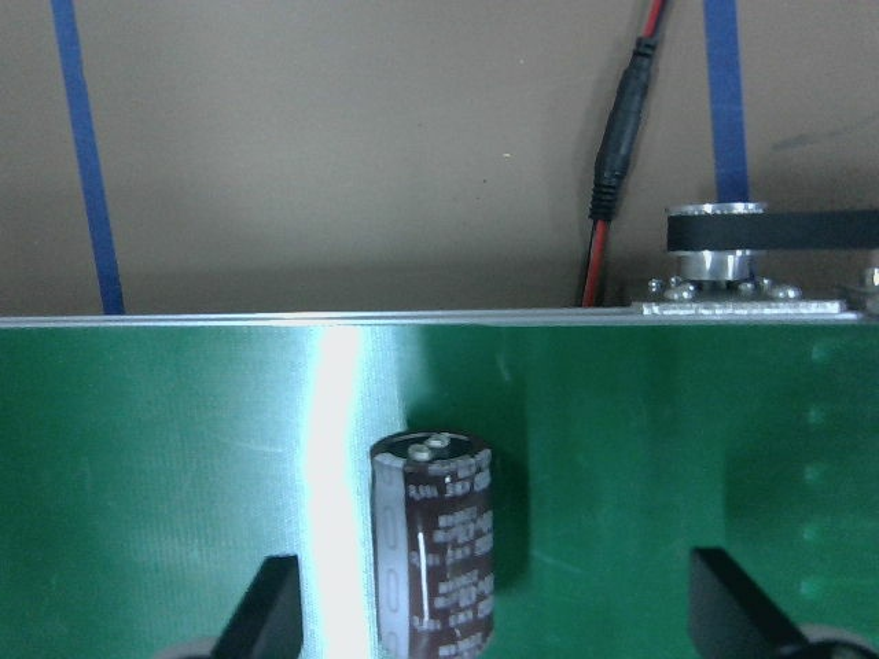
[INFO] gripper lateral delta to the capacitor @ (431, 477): left: 1.5 cm
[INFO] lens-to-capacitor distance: 15.0 cm
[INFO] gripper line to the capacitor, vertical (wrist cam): up: 2.5 cm
